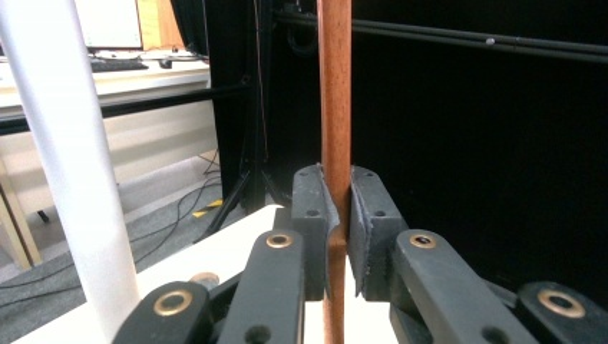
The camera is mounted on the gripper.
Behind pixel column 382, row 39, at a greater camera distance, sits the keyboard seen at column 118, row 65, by 0.31 meters.
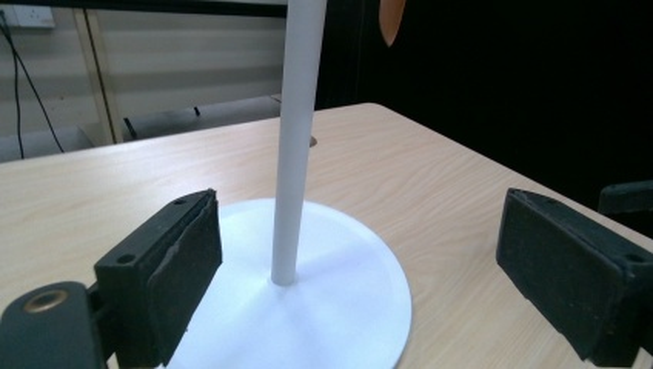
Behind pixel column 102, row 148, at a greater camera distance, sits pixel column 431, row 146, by 0.14 meters.
